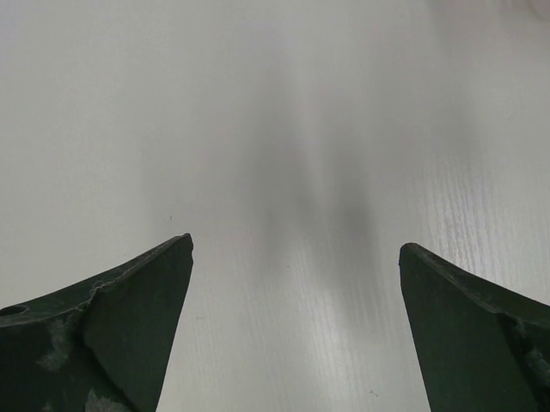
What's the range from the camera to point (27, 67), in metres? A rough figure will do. roughly 0.30 m
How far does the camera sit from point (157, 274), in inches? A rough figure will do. roughly 5 in
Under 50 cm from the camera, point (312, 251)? yes
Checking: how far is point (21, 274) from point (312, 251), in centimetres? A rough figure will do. roughly 23 cm
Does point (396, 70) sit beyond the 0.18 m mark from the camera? yes
